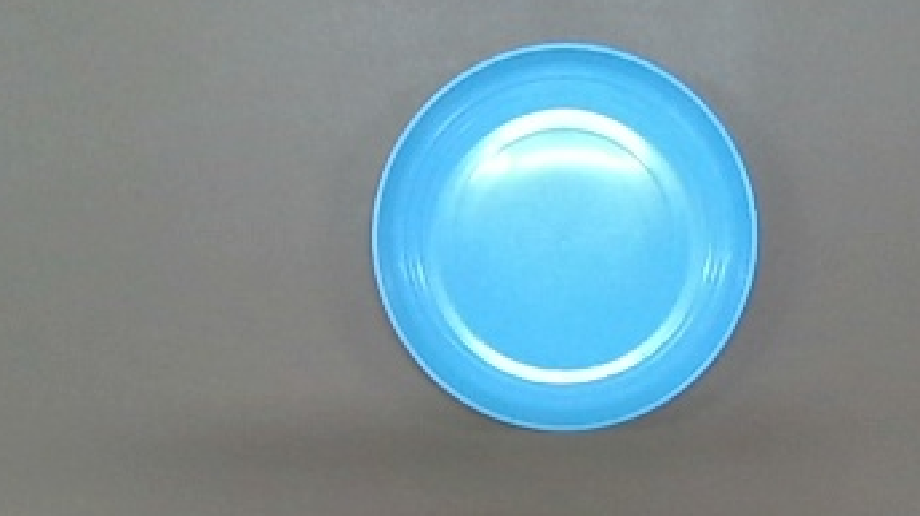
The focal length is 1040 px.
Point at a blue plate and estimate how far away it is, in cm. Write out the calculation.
Location: (565, 225)
Edges: (564, 46), (564, 429)
Apparent size = 429 - 46 = 383 px
Real size ≈ 19.6 cm
Distance from the camera = focal length × real size / apparent size = 1040 × 19.6 / 383 = 53.2 cm
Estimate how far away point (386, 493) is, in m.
0.58
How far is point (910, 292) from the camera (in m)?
0.56
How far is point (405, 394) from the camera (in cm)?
56.8
